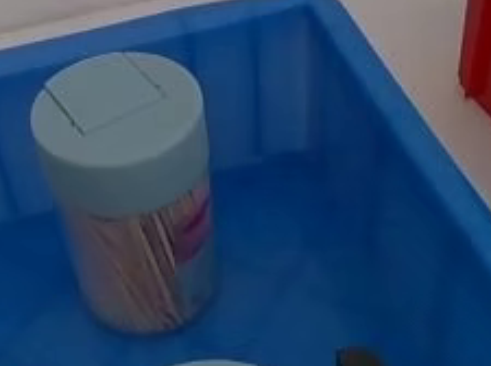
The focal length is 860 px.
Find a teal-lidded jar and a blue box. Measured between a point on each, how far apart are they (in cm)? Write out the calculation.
Teal-lidded jar: at (118, 131), depth ≈ 23.0 cm
Blue box: at (356, 240), depth ≈ 28.7 cm
Offset in the image plane ≈ 8.8 cm
Depth offset = 28.7 - 23.0 = 5.7 cm
Distance = √(offset in the image plane² + depth offset²) = √(8.8² + 5.7²) = 10.5 cm
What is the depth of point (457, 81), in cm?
35.8
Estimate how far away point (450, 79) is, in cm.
36.0
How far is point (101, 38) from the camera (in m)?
0.288
